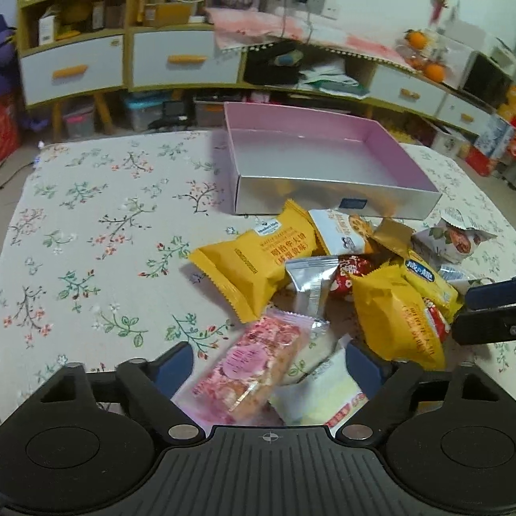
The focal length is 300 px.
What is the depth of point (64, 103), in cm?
72.2
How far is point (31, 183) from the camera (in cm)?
26.3
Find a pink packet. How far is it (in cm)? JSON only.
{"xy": [234, 391], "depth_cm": 15.4}
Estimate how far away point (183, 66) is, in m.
0.765
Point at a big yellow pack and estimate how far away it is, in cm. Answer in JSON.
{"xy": [245, 267], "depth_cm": 21.0}
